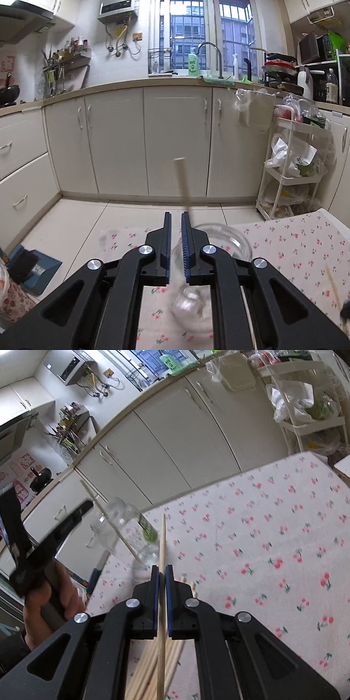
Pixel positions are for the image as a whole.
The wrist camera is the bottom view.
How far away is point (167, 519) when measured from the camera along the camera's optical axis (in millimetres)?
339

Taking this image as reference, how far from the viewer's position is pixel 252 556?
0.180 meters

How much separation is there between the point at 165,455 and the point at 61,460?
1.468 meters

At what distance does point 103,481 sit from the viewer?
4.069 feet

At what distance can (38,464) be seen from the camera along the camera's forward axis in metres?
1.264

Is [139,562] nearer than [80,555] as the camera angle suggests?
Yes

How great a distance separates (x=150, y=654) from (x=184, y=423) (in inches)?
37.80

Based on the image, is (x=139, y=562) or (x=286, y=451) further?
(x=286, y=451)

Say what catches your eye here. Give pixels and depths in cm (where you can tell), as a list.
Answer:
- jar (121, 514): 22.6 cm
- tablecloth (283, 525): 17.8 cm
- single chopstick (163, 538)

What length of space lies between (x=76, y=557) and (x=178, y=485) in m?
0.896

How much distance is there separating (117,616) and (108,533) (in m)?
0.175

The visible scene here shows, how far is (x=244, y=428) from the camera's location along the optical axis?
720mm

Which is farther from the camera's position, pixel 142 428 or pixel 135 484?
pixel 135 484

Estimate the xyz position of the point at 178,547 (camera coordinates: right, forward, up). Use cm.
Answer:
(0.6, 26.5, -3.7)

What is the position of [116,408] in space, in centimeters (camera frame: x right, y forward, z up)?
(-51.6, 119.7, 109.9)

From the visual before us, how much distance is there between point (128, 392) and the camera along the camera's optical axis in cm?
107.8

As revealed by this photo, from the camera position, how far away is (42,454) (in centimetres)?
131.6

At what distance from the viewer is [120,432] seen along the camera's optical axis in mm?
899
